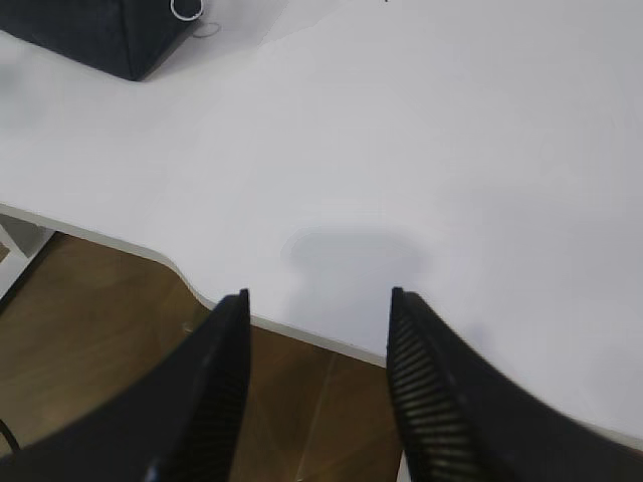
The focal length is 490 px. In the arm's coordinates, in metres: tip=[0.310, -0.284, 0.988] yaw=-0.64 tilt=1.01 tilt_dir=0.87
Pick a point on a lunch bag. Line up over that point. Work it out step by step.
Lunch bag: at (101, 35)
Going straight down, the gripper lands at: (283, 452)
Gap right in the image ~ -0.167 m
Gap up in the image ~ 0.336 m
Image right, in the arm's axes = (cos(yaw), sin(yaw)) = (cos(-0.64), sin(-0.64)) = (0.802, -0.597)
Image up, in the arm's axes = (-sin(yaw), cos(yaw)) = (0.597, 0.802)
Move = gap right * image right + gap up * image up = -0.167 * (0.802, -0.597) + 0.336 * (0.597, 0.802) = (0.067, 0.369) m
Goal = tip + move = (0.310, -0.284) + (0.067, 0.369) = (0.377, 0.085) m
Length of the move = sqrt(0.067**2 + 0.369**2) = 0.375 m
Lined up already (within 0.02 m)? 0.375 >= 0.02, so no
